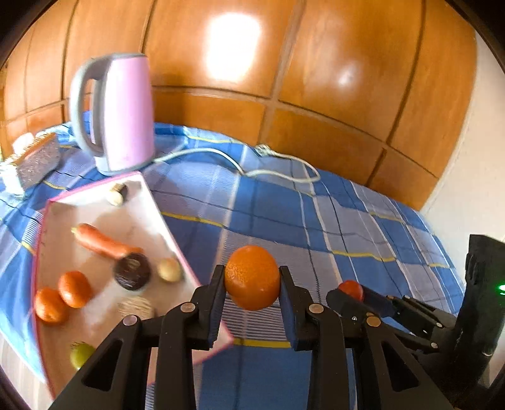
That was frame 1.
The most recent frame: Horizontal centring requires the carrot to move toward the right.
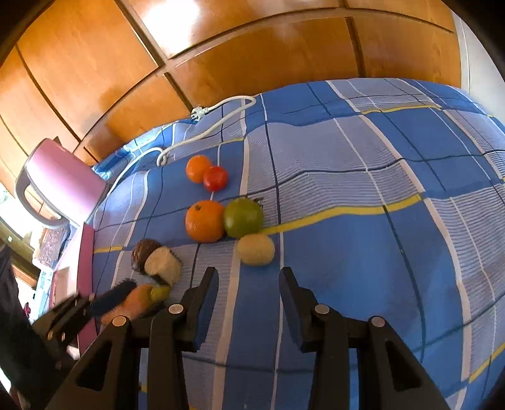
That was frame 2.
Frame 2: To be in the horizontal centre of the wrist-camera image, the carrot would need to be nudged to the right.
